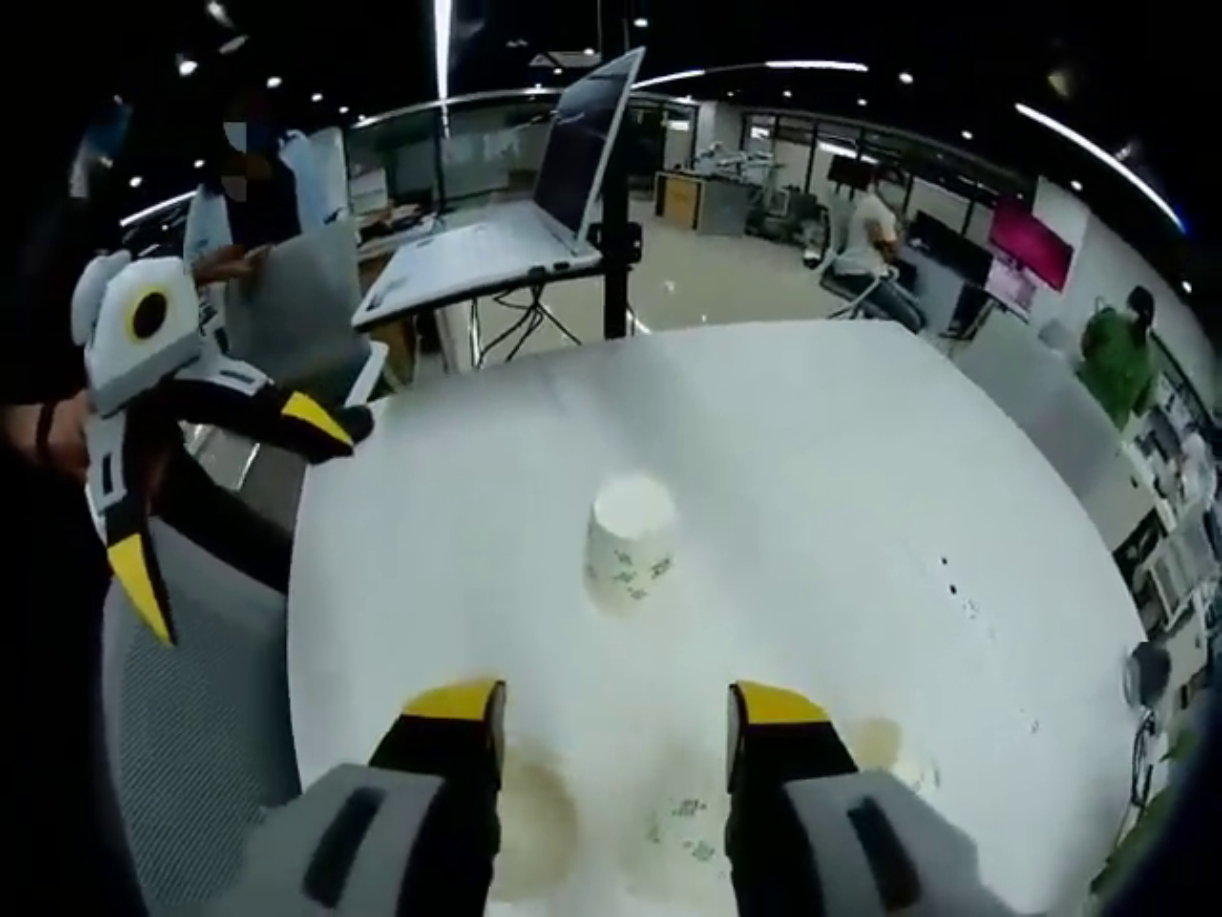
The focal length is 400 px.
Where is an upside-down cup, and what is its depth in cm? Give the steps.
Position in the image: (631, 543)
Edge pixels: (586, 538), (673, 548)
Span in the image = sqrt((673 - 586)^2 + (548 - 538)^2) = 88 px
Actual span ≈ 5.6 cm
Depth = focal length * actual span / span in the image = 400 * 5.6 / 88 = 25.5 cm
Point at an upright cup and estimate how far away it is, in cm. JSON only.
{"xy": [526, 826], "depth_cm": 18.1}
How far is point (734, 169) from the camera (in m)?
3.477
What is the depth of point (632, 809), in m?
0.193
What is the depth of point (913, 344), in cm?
68.5
